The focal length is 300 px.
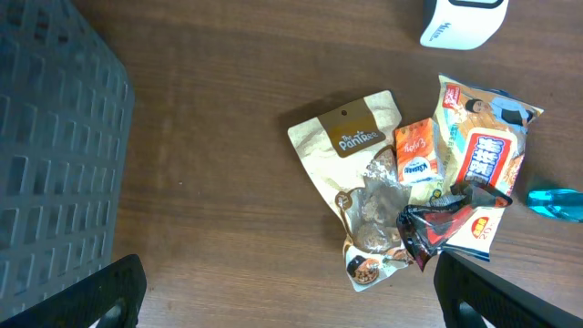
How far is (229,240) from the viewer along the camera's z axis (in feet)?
1.272

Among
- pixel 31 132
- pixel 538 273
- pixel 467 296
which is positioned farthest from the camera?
pixel 538 273

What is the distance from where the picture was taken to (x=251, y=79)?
16.12 inches

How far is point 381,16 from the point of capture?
42.6 cm

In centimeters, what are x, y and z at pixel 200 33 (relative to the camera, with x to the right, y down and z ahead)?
(-12.8, -18.4, 41.3)

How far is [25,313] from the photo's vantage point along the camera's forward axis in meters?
0.060

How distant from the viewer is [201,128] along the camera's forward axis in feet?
1.313

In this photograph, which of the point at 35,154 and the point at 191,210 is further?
the point at 191,210

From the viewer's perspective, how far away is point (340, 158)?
0.362m

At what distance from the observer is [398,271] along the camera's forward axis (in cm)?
39.2

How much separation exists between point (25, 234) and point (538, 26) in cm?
66.0

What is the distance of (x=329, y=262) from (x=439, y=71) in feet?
1.019

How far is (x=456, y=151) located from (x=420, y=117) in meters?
0.069

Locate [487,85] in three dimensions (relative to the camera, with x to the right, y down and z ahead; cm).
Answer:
(28.2, -11.4, 42.2)

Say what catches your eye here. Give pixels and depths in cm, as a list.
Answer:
- small orange packet [418,152]: 35.4 cm
- beige pouch [351,145]: 36.8 cm
- dark red wrapper [435,227]: 34.3 cm

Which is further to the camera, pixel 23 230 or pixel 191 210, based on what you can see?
pixel 191 210

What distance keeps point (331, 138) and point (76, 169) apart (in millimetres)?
272

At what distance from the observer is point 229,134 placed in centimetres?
40.1
